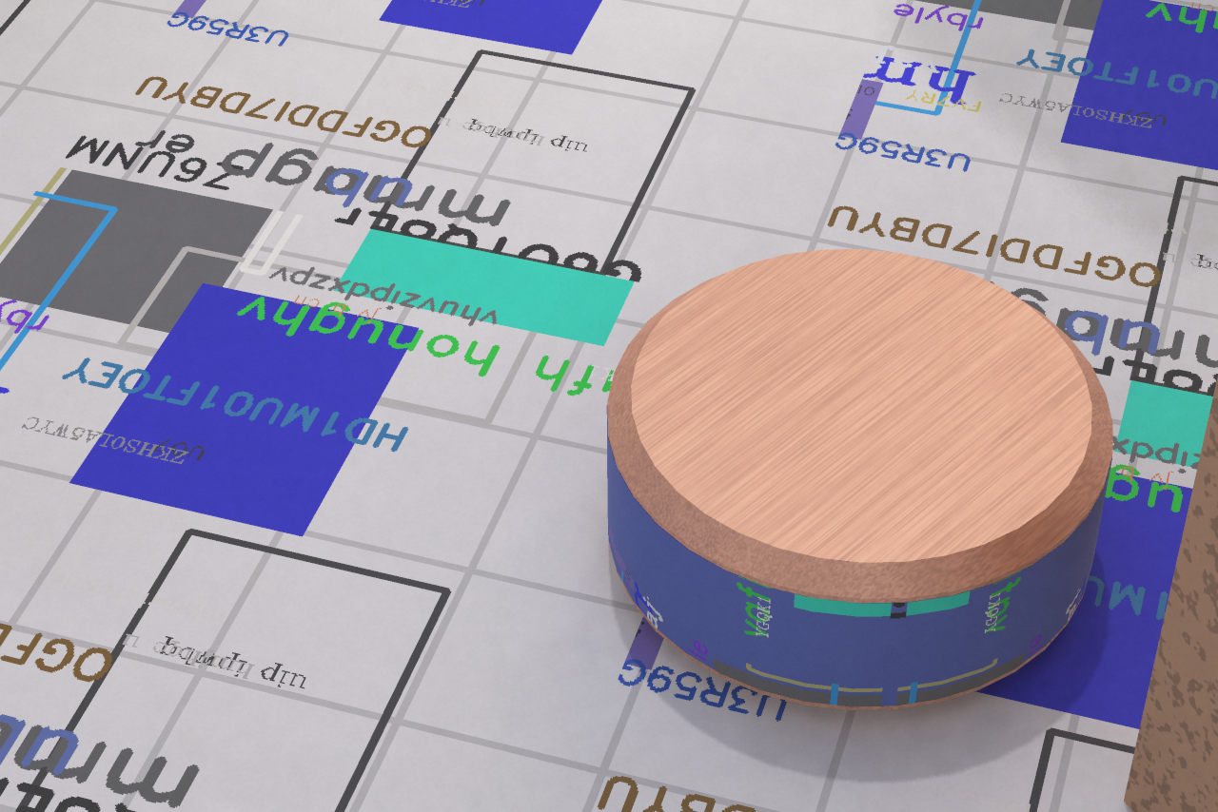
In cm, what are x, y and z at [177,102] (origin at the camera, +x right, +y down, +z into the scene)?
(-9.3, -6.6, 53.5)

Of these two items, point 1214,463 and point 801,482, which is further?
point 801,482

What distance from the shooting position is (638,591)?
1.370ft

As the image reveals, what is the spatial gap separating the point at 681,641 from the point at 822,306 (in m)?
0.07

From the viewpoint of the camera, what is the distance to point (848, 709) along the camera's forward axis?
40.5 cm

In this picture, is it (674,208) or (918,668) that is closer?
(918,668)

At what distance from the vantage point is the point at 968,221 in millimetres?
504

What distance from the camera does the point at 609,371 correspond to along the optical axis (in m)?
0.47

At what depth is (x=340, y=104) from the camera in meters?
0.53

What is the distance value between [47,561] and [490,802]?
0.10 metres

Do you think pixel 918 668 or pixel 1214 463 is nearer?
pixel 1214 463

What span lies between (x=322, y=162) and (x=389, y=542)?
0.11 metres

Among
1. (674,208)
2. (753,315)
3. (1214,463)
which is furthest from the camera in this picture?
(674,208)

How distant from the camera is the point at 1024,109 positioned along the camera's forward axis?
53.1 cm

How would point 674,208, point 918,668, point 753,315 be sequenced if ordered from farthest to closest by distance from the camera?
point 674,208 → point 753,315 → point 918,668

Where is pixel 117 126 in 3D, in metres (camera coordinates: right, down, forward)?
(-0.105, -0.060, 0.528)

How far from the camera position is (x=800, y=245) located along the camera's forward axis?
1.634ft

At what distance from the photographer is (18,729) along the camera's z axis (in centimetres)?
40.8

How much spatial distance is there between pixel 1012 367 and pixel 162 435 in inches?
6.18

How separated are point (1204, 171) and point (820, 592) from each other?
17.6 centimetres

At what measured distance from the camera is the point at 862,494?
397 millimetres

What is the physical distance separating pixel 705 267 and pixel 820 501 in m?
0.11

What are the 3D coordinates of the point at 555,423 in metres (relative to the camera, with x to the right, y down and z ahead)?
(-0.010, 0.003, 0.461)
